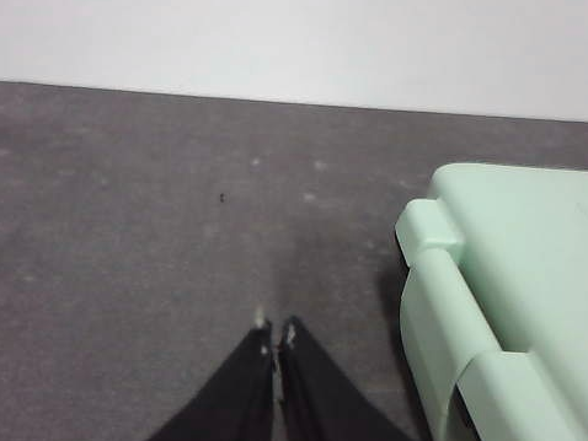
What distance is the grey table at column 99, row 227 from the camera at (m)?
That's 0.411 meters.
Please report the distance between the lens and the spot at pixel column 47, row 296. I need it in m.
Close to 0.338 meters.
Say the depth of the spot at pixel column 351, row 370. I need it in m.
It's roughly 0.309 meters from the lens.
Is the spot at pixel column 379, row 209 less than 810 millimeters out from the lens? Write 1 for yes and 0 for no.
1
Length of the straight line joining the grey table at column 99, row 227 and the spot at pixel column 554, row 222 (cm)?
Best guess: 30.2 centimeters.
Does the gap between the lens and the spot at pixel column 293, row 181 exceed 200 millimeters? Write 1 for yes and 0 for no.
1
